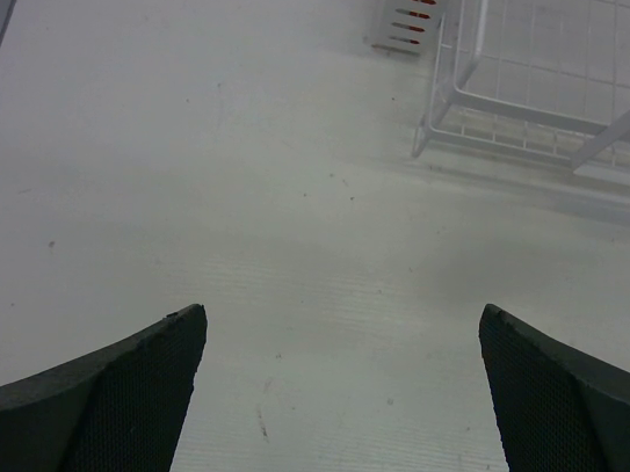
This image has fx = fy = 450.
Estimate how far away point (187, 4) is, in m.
0.395
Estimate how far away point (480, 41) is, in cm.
26.6
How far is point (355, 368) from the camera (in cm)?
34.8
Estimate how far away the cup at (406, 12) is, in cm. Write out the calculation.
True size ≈ 4.7 cm
Edge pixels: (382, 7), (440, 19)
Size in pixels = √((440 − 382)² + (19 − 7)²) = 59 px
Depth = focal length × true size ÷ size in pixels = 450 × 4.7 ÷ 59 = 35.8 cm
